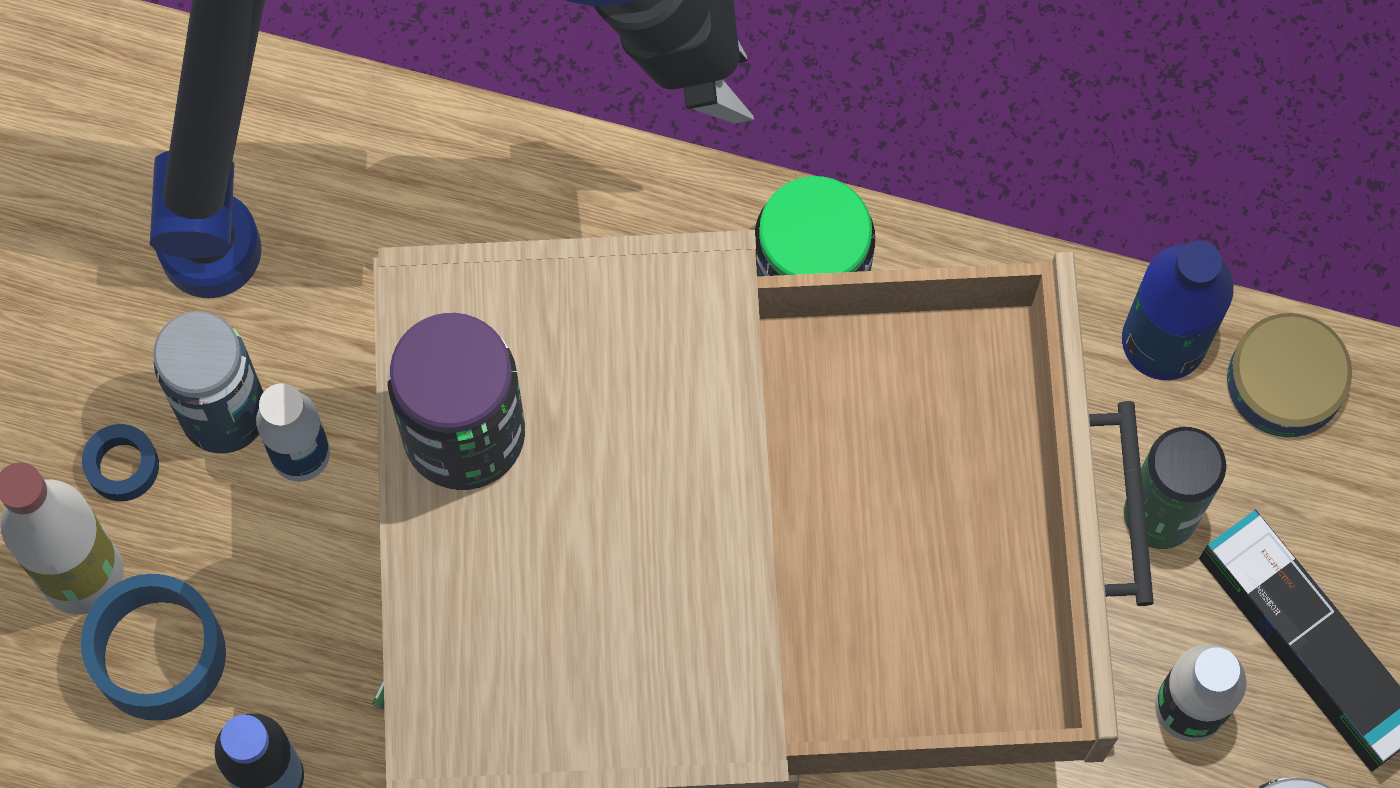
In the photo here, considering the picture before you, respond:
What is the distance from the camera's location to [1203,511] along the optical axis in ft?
7.430

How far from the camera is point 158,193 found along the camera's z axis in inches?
90.21

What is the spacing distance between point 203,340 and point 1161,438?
651 millimetres

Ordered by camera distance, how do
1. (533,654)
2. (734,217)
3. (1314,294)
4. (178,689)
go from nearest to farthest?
(533,654)
(178,689)
(734,217)
(1314,294)

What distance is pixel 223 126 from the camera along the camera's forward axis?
2117 mm

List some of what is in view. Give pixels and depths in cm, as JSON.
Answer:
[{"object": "box", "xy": [1309, 636], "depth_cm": 228.3}]

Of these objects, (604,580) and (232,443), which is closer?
(604,580)

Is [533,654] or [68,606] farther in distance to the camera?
[68,606]

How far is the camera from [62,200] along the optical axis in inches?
95.08

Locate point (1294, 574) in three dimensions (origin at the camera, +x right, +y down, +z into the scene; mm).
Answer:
(414, 126, 2296)

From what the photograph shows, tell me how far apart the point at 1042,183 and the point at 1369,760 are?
1107 millimetres

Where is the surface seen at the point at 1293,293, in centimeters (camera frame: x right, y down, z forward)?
(58.5, -9.9, 324.7)

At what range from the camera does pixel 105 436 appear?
7.683 ft

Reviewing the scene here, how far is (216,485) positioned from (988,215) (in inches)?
44.86

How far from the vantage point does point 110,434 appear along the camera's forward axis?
234.2 centimetres

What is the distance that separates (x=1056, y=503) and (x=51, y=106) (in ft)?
2.727

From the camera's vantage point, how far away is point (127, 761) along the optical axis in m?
2.292

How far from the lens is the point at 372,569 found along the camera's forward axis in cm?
233.4
